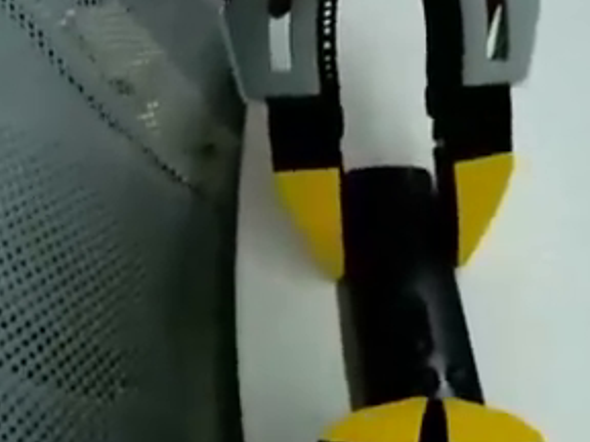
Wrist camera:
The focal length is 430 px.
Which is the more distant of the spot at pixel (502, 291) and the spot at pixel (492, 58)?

spot at pixel (502, 291)

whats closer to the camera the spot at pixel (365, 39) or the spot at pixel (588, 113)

spot at pixel (588, 113)

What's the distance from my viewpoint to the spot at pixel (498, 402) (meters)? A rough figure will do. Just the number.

0.15

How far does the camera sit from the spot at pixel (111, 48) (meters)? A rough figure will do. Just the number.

0.17

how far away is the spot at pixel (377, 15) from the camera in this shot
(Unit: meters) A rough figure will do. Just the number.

0.26

